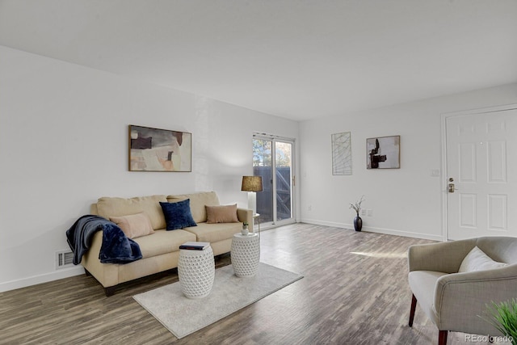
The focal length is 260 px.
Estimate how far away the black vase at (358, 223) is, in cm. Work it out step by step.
Endpoints: (358, 214), (358, 231)
Physical span: about 35.6 cm
Span in the image = 231 - 214 = 17 px
Distance = focal length * physical span / span in the image = 260 * 35.6 / 17 = 544.5 cm
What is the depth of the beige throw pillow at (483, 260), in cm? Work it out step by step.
Endpoints: (458, 270), (508, 264)
Physical span: about 31.9 cm
Span in the image = sqrt((508 - 458)^2 + (270 - 264)^2) = 50 px
Distance = focal length * physical span / span in the image = 260 * 31.9 / 50 = 165.9 cm
